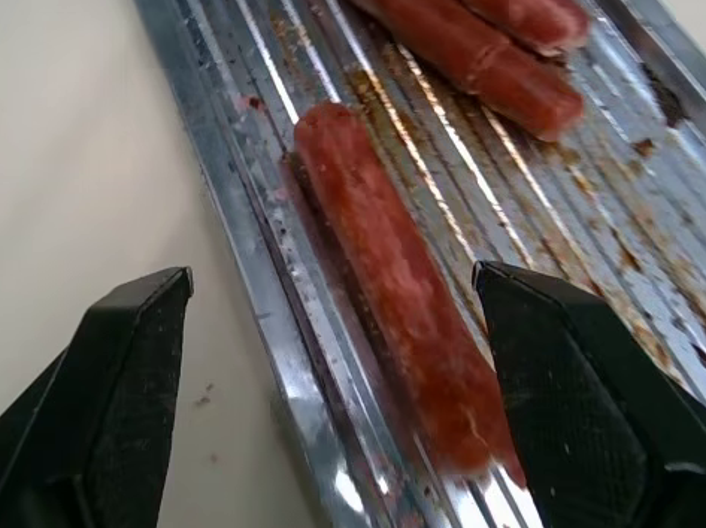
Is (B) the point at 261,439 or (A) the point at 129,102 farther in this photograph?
(A) the point at 129,102

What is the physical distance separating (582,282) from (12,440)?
0.141 m

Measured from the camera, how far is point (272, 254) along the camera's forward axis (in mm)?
142

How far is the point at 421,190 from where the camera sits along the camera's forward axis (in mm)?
161

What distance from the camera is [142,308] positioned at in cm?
7.5

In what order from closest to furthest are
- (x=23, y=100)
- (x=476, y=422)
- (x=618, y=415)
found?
(x=618, y=415) < (x=476, y=422) < (x=23, y=100)

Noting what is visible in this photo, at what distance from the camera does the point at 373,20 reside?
0.182 meters

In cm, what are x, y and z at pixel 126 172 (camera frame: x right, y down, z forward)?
(-6.3, -2.5, 15.8)

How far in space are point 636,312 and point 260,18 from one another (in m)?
0.135

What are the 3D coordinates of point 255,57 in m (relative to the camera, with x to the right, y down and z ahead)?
(-0.028, -0.060, 0.167)

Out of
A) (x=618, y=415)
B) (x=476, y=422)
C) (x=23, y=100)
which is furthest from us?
(x=23, y=100)

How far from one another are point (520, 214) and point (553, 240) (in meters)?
0.011

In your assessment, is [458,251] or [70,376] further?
[458,251]

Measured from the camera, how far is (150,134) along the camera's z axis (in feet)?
0.535

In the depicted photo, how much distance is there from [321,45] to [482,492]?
0.129 meters

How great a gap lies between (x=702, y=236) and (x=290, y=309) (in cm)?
11.7

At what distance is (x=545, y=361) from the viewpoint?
7.8 centimetres

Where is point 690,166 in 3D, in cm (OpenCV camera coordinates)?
(9.8, -2.9, 17.6)

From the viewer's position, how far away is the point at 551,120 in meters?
0.166

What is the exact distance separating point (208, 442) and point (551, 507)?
0.271 feet

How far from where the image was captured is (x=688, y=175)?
0.175 m

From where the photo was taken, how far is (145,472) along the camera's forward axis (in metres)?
0.072
